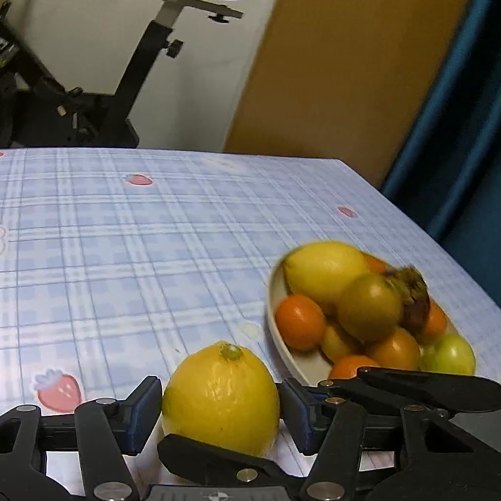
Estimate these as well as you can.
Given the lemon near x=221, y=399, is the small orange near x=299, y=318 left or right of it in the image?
right
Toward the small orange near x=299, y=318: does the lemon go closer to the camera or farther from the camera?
farther
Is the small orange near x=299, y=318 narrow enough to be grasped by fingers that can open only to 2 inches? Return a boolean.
true
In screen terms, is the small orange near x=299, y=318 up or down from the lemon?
up
